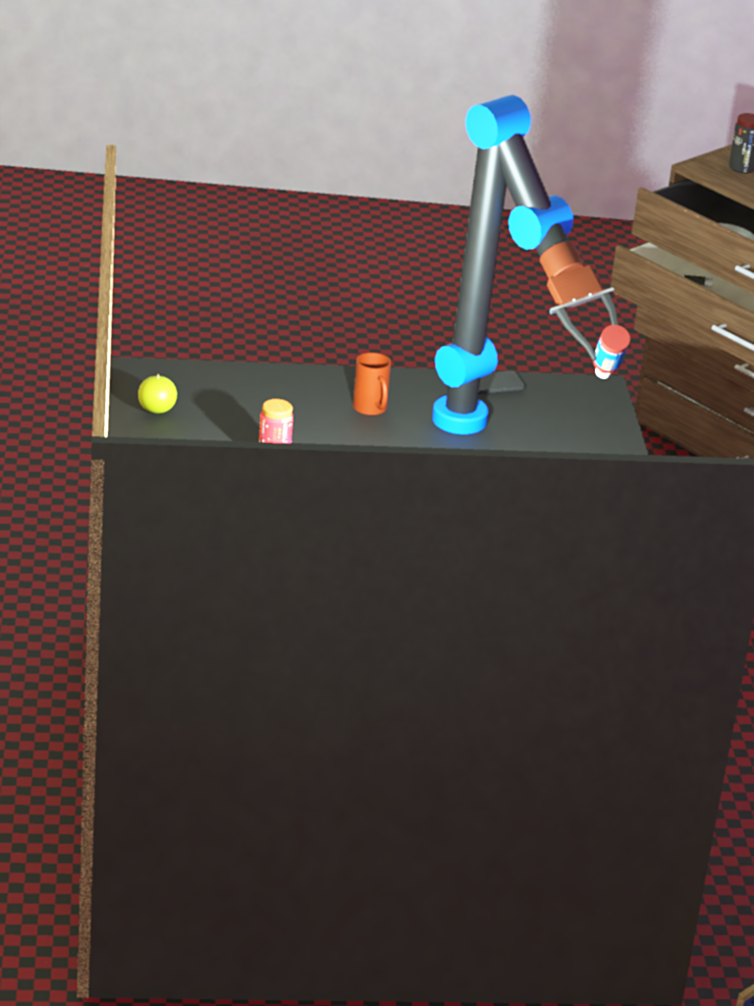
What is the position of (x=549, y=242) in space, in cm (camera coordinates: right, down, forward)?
(32.6, -49.3, 494.5)

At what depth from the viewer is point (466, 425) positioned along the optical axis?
17.055ft

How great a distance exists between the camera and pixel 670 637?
4361 mm

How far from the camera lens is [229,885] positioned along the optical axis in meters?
4.575

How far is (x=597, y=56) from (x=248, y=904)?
3.576 m

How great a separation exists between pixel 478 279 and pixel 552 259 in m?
0.181

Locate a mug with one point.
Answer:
(371,383)

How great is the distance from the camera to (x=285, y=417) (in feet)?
16.338

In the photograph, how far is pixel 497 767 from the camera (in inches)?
176.38

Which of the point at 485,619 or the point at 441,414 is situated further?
the point at 441,414

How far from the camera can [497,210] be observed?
195.98 inches

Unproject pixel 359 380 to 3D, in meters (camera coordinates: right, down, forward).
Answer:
(-0.034, -0.244, 5.224)

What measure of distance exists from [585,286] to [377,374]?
0.505m

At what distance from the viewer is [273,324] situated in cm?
696.5

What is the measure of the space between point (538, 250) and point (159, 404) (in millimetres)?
810

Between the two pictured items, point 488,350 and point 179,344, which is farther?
point 179,344

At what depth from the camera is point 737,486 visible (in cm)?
421.5

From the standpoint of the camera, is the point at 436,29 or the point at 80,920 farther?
the point at 436,29
